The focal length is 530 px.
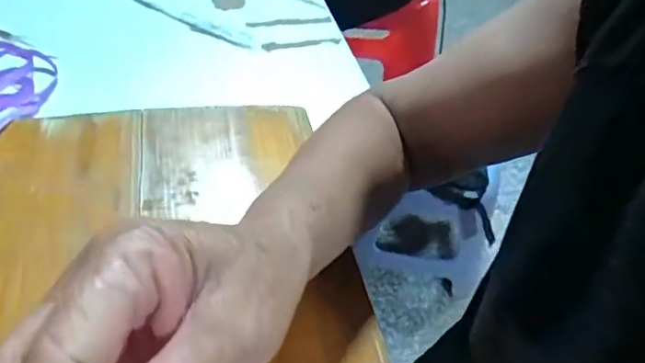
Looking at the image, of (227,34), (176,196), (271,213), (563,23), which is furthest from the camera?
(227,34)

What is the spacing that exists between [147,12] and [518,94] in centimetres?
46.8

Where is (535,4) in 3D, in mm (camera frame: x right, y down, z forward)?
(117, -100, 317)

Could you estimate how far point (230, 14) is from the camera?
62.9cm

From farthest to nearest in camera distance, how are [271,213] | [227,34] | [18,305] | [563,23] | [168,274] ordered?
[227,34]
[563,23]
[18,305]
[271,213]
[168,274]

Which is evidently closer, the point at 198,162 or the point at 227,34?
the point at 198,162

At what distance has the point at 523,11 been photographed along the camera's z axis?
322 mm

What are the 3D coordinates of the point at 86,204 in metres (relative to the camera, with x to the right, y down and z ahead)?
(-0.166, 0.016, 0.356)

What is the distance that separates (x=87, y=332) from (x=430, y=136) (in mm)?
277

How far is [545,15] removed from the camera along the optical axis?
32.2cm

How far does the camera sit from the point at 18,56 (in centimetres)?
52.1

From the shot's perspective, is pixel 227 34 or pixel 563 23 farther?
pixel 227 34

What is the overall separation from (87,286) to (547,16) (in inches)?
11.44

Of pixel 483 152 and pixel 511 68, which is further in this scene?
pixel 483 152

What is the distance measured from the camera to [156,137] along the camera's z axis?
0.41 metres

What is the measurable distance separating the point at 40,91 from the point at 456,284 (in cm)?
96.6

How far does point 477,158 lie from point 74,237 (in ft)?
0.90

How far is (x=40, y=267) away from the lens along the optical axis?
31.2 cm

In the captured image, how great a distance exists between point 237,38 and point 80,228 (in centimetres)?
33.1

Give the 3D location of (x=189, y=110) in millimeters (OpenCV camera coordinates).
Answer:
(-113, -59, 434)

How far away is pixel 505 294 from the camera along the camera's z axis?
0.36 metres

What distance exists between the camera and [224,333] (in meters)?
0.16

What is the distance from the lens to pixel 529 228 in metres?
0.34
